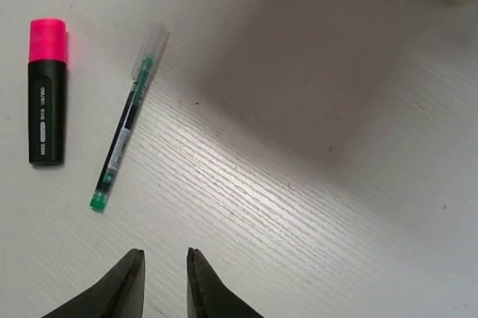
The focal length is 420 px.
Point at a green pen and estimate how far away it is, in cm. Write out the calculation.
Location: (157, 34)
Endpoints: (92, 208), (161, 24)
Span in the image = sqrt((161 - 92)^2 + (208 - 24)^2) = 197 px
Actual span ≈ 14.4 cm
Depth = focal length * actual span / span in the image = 420 * 14.4 / 197 = 30.7 cm
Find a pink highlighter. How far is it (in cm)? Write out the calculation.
Location: (48, 51)
Endpoints: (48, 19), (48, 164)
Span in the image = 164 - 19 = 145 px
Actual span ≈ 10.6 cm
Depth = focal length * actual span / span in the image = 420 * 10.6 / 145 = 30.7 cm
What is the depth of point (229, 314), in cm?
8.9
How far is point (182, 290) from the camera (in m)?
0.28
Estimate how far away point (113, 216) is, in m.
0.29
